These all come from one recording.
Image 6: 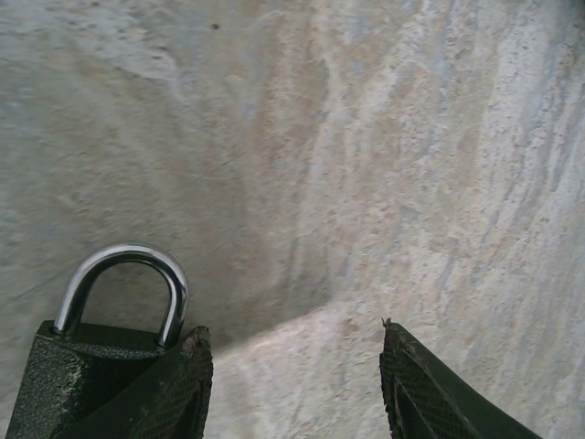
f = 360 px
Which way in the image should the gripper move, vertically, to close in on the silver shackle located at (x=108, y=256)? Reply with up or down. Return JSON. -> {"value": "up"}
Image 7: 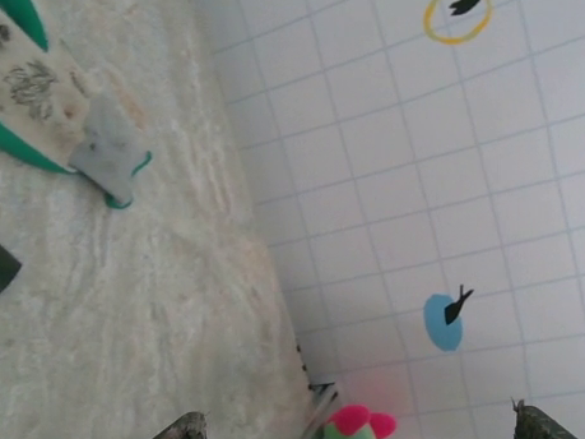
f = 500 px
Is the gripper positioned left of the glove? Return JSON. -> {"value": false}
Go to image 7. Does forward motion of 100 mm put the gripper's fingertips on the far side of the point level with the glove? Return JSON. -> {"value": false}
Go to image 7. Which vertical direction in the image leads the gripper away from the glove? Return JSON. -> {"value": "down"}
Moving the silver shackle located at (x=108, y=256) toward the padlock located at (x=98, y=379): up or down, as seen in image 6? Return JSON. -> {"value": "down"}
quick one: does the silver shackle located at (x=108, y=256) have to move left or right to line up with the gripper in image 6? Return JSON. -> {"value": "right"}
